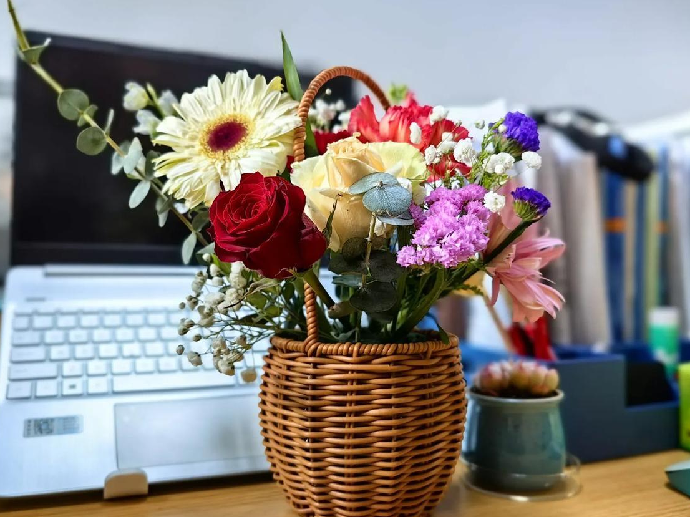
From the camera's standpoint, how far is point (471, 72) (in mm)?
1412

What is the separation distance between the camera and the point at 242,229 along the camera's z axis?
1.17 ft

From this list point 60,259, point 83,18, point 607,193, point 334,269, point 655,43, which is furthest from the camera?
point 655,43

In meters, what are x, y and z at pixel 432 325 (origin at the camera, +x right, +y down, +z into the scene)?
(0.11, 0.09, 0.79)

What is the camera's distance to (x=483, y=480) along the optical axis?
0.54m

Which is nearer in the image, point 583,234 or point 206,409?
point 206,409

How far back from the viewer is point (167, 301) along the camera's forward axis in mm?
653

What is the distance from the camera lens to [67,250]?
27.3 inches

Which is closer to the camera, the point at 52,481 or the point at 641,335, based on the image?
the point at 52,481

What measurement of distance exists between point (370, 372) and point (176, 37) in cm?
91

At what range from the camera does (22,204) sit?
68cm

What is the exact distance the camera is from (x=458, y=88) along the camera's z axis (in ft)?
4.57

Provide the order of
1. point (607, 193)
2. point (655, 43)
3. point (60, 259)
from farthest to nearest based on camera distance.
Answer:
point (655, 43) → point (607, 193) → point (60, 259)

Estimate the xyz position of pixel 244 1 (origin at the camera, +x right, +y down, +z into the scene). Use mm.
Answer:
(-192, -492, 1184)

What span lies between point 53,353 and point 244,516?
0.24m

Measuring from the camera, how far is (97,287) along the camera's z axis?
0.65 meters

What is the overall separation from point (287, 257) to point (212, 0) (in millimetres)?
949

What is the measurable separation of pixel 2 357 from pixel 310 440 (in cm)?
32

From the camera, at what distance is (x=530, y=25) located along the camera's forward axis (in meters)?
1.50

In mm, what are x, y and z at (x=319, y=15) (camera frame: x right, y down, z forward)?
(-52, -491, 1255)

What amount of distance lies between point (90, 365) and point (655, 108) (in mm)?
1620

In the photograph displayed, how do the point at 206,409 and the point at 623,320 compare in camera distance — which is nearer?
the point at 206,409

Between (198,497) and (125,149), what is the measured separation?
0.33 m
